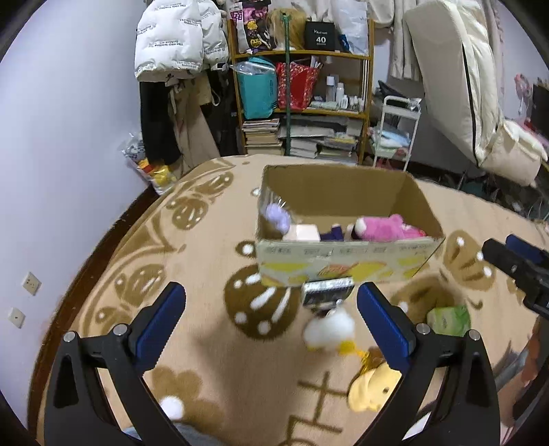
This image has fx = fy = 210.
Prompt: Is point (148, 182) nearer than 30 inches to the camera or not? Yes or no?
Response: No.

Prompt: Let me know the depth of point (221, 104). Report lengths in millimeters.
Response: Roughly 1049 millimeters.

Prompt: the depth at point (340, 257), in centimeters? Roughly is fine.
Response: The camera is 23 centimeters from point (340, 257).

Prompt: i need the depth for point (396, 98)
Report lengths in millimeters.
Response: About 682 millimeters from the camera.

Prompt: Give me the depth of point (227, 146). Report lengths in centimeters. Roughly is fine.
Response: Roughly 118 centimeters.

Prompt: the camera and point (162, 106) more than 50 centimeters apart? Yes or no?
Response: Yes.

